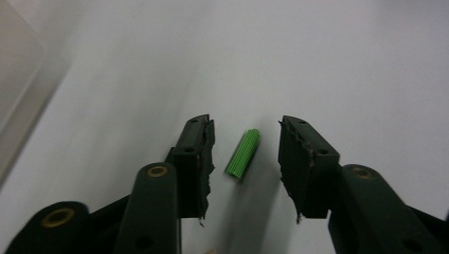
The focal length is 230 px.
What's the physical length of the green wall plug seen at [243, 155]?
about 2.6 centimeters

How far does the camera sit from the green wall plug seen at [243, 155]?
about 11.1 centimeters

